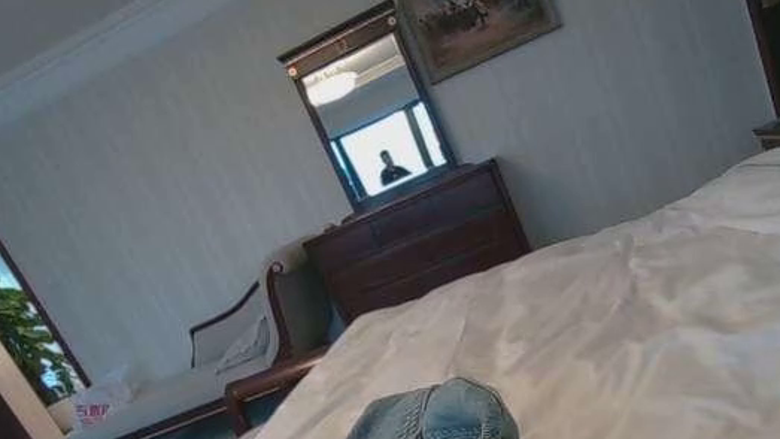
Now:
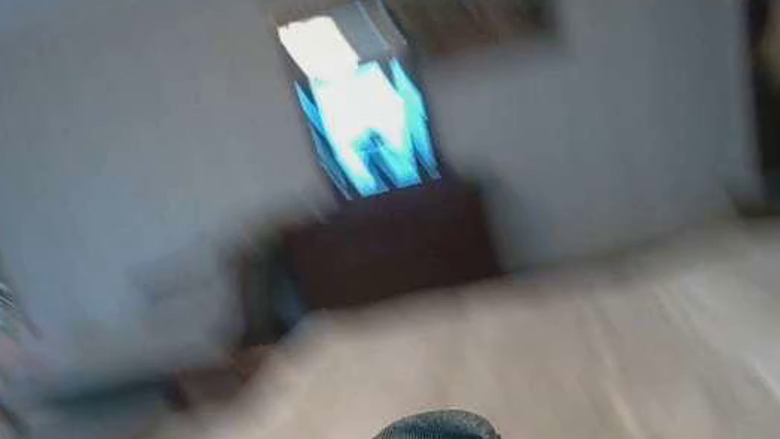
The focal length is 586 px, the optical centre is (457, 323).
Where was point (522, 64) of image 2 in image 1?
[519, 48]
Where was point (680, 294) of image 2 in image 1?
[706, 203]
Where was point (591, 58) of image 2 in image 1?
[586, 28]
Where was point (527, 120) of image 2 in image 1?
[532, 101]
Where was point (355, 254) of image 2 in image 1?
[385, 259]
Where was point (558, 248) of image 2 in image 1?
[586, 223]
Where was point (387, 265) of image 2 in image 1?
[417, 265]
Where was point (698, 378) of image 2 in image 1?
[732, 255]
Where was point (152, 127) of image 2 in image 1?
[178, 175]
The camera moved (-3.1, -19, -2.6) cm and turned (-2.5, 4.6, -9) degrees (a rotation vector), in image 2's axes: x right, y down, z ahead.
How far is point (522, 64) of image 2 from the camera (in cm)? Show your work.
Match in image 1: (519, 48)
Lens distortion: small
With the camera's turn undone = (519, 48) rotated by (2.5, -4.6, 9) degrees = (517, 28)
Shift in y = 28 - 64 = -36 px
Pixels from centre = 28 - 323 = -295 px
Depth = (focal length · move down - pixels from centre · move ahead) / shift = (586 · (-19) - (-295) · (-2.6)) / (-36) = (-11134 - 767) / (-36) = -11901 / (-36) = 330.6 cm
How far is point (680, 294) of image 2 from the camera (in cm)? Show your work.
Match in image 1: (706, 203)
Lens distortion: small
With the camera's turn undone = (706, 203) rotated by (2.5, -4.6, 9) degrees = (671, 216)
Shift in y = 216 - 294 = -78 px
Pixels from centre = 216 - 323 = -107 px
Depth = (focal length · move down - pixels from centre · move ahead) / shift = (586 · (-19) - (-107) · (-2.6)) / (-78) = (-11134 - 278.2) / (-78) = -11412.2 / (-78) = 146.3 cm
